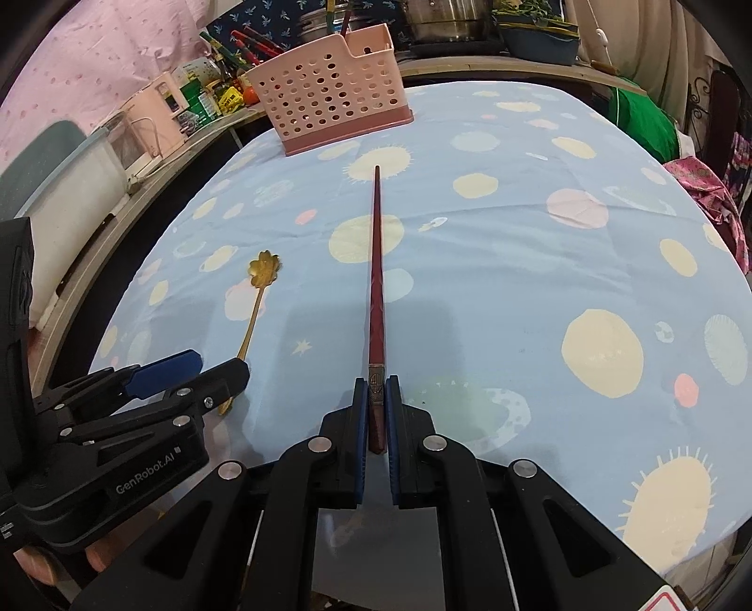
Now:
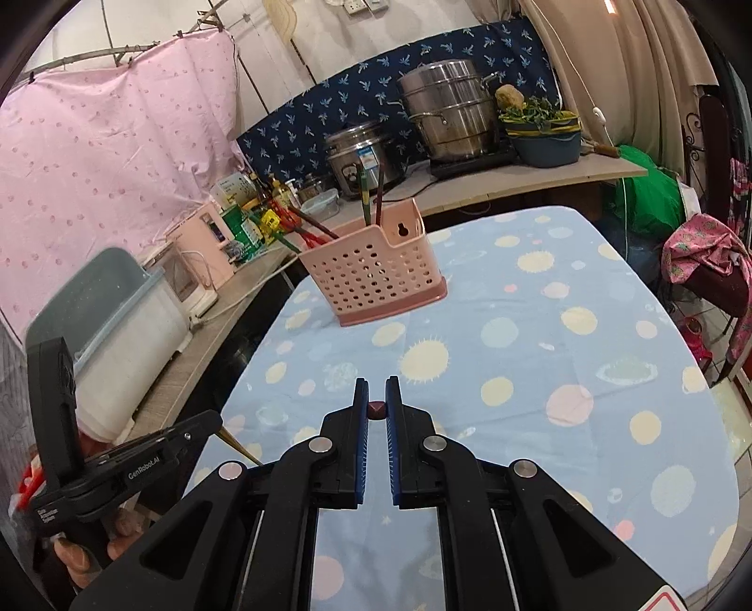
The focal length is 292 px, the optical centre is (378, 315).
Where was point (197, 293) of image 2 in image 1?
[142, 160]
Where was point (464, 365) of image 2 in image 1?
[430, 164]
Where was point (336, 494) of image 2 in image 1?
on the gripper
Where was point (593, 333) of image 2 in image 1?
[593, 159]
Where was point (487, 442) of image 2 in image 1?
[464, 234]
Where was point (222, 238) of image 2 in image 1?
[176, 106]
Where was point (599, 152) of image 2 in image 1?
[595, 67]
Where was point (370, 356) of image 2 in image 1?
[313, 169]
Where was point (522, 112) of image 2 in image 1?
[518, 6]
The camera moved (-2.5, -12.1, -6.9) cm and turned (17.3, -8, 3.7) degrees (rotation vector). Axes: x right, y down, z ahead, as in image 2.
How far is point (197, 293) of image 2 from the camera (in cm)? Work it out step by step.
In image 1: (142, 160)
Lens distortion: too large to triangulate
Depth ≈ 69.5 cm
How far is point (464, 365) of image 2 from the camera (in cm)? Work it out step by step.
In image 1: (430, 164)
Lens distortion: too large to triangulate
Depth ≈ 32.0 cm
